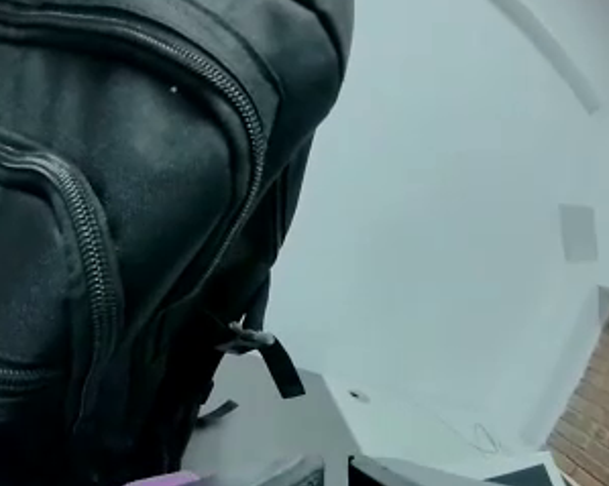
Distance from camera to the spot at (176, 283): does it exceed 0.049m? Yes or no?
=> yes
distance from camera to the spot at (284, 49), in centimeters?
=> Roughly 11.3cm from the viewpoint.
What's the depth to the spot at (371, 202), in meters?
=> Roughly 0.810m from the viewpoint.
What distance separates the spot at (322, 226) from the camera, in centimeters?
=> Estimated at 79.3cm.
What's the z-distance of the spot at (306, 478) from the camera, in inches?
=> Somewhere near 3.1in.
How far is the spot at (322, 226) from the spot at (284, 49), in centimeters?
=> Best guess: 68.3cm.
